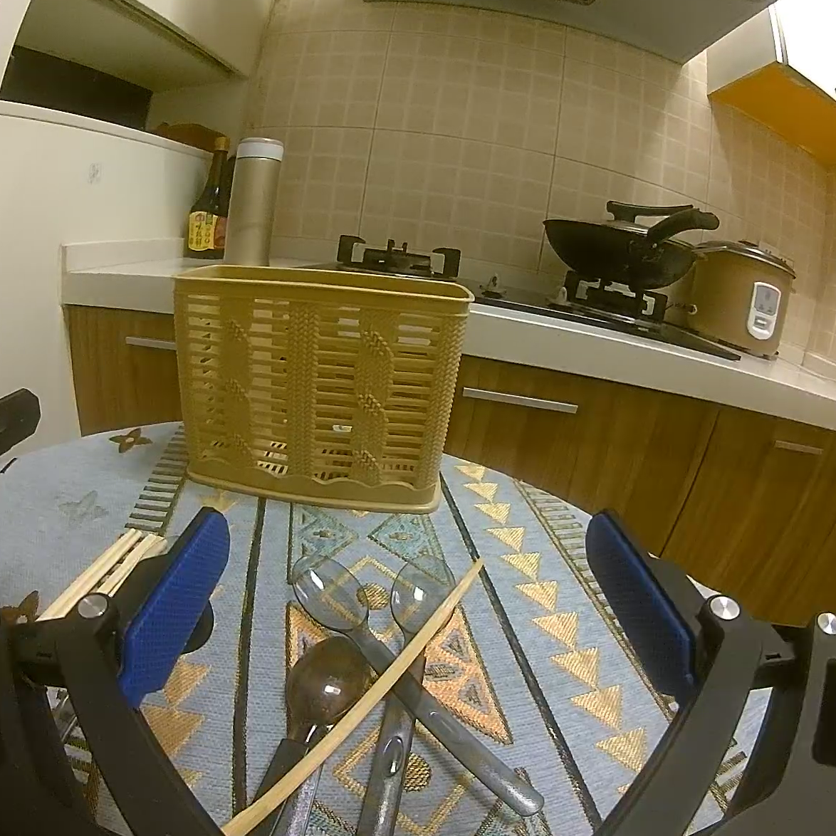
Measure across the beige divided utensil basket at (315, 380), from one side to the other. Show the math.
True size ~ 16.0 cm
Edge pixels: (303, 502), (325, 270)
Apparent size = sqrt((325 - 303)**2 + (502 - 270)**2) = 233 px
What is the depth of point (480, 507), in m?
0.305
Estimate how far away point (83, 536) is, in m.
0.209
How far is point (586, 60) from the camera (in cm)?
81.7
